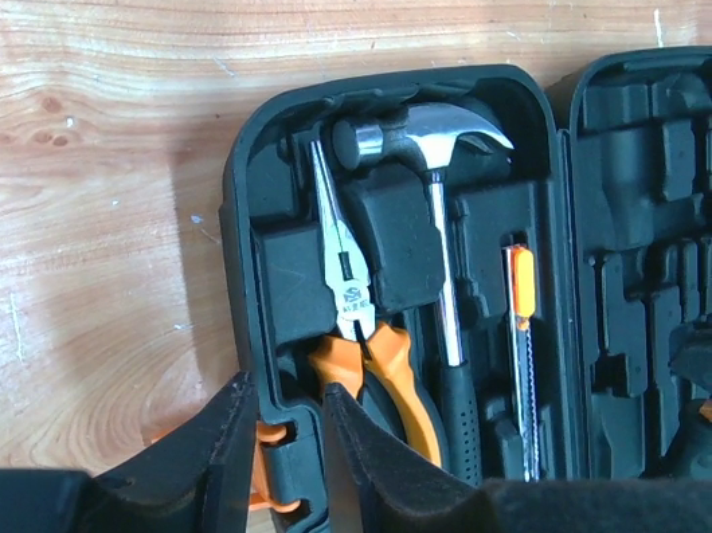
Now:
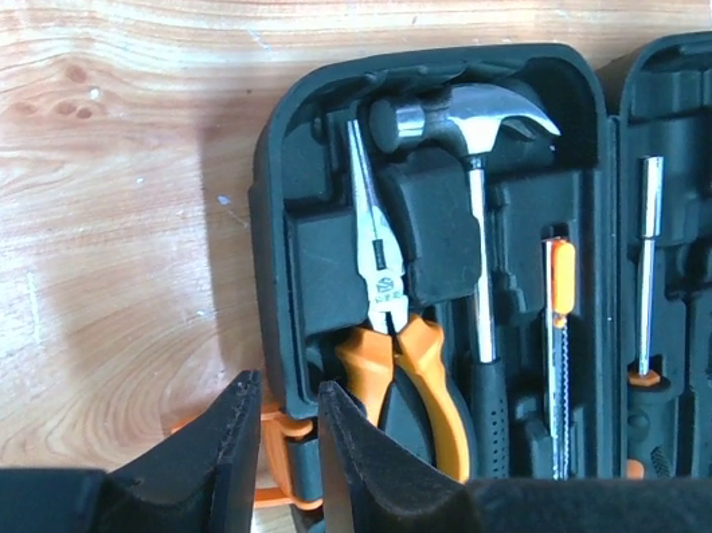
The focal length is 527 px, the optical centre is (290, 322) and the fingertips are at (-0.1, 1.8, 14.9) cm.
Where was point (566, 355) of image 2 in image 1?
[531, 356]
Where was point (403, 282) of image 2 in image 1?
[369, 291]
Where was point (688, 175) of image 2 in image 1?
[641, 182]
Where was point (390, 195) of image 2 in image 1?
[353, 209]
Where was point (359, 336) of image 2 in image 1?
[329, 344]
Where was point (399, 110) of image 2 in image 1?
[358, 130]
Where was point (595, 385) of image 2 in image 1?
[560, 385]
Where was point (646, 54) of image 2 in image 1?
[591, 72]
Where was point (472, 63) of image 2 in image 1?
[424, 85]
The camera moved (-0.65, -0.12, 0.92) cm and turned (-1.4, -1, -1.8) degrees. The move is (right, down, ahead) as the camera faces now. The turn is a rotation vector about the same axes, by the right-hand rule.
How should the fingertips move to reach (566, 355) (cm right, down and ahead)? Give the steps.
In image 1: (531, 356)
Lens distortion: small
With the camera's turn undone = (531, 356) rotated by (1.4, 1, 1.8) degrees = (541, 351)
Parallax in x = 541 - 566 = -25 px
Pixels from centre = 541 - 290 = 251 px
Depth = (focal length * move right - pixels from centre * move ahead) / parallax = (527 * (-0.65) - 251 * 0.92) / (-25) = (-342.55 - 230.92) / (-25) = -573.47 / (-25) = 22.9 cm
Right of the camera: about 12.1 cm
Down from the camera: about 1.4 cm
From the fingertips = (right, down, depth) - fingertips = (12.1, 1.4, 22.9) - (-0.1, 1.8, 14.9) = (12.2, -0.4, 8.0) cm
Between the fingers? no
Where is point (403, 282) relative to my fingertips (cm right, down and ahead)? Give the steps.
In image 1: (369, 291)
Lens distortion: small
With the camera's turn undone = (369, 291) rotated by (1.4, 1, 1.8) degrees = (380, 281)
Parallax in x = 380 - 403 = -23 px
Pixels from centre = 380 - 290 = 90 px
Depth = (focal length * move right - pixels from centre * move ahead) / parallax = (527 * (-0.65) - 90 * 0.92) / (-23) = (-342.55 - 82.8) / (-23) = -425.35 / (-23) = 18.5 cm
Right of the camera = (x - centre x) * depth / focal length = (403 - 290) * 18.5 / 527 = 4.0 cm
Down from the camera = (y - centre y) * depth / focal length = (282 - 322) * 18.5 / 527 = -1.4 cm
From the fingertips = (right, down, depth) - fingertips = (4.0, -1.4, 18.5) - (-0.1, 1.8, 14.9) = (4.1, -3.2, 3.6) cm
Between the fingers? no
